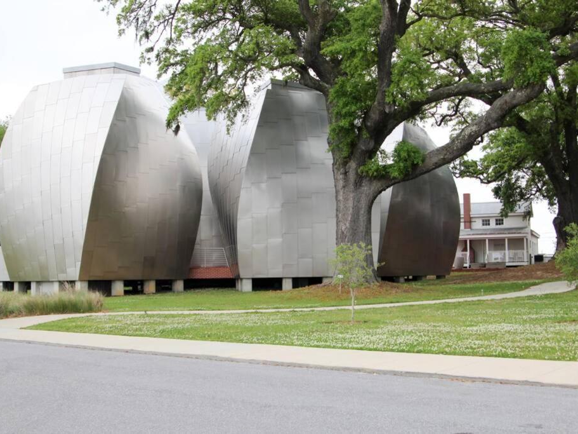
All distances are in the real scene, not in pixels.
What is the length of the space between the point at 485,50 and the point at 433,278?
18.2m

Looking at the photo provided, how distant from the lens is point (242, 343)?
14.7 m

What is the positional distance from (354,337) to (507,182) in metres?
39.8

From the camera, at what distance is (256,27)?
28.9 m

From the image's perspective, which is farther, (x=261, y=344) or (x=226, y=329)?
(x=226, y=329)

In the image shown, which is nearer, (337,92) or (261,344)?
(261,344)

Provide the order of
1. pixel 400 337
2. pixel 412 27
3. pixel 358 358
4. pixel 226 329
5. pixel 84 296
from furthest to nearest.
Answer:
1. pixel 412 27
2. pixel 84 296
3. pixel 226 329
4. pixel 400 337
5. pixel 358 358

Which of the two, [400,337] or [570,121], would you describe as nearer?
[400,337]

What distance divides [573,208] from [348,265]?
25999mm

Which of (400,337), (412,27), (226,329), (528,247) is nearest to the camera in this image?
(400,337)

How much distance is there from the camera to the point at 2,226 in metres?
41.1

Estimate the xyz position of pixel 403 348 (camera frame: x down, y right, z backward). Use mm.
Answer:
(2466, 2156, -12704)

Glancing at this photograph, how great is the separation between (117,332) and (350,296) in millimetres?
11745

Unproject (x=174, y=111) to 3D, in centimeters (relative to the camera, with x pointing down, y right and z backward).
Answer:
(-453, -494, -2914)

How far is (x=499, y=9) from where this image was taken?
110 ft

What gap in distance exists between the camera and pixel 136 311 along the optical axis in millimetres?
25894

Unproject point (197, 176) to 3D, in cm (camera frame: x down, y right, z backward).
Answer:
(-244, -558, -4139)

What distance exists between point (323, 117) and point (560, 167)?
1510cm

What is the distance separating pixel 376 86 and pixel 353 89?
163cm

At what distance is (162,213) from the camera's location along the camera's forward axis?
39243 millimetres

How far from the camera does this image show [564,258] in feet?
57.9

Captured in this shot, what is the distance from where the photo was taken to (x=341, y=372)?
1065 centimetres

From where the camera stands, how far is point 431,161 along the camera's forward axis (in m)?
29.9
